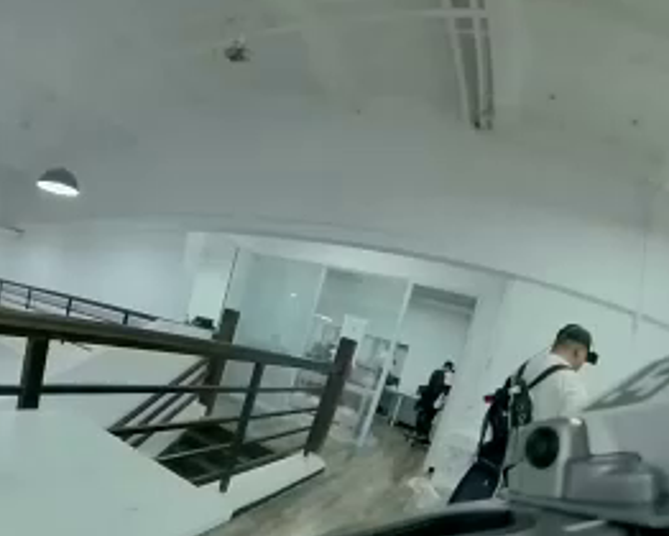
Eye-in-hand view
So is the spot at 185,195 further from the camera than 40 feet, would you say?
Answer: Nope
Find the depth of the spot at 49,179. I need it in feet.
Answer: 13.3 feet
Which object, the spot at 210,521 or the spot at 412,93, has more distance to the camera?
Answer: The spot at 412,93
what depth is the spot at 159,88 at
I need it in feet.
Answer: 13.1 feet
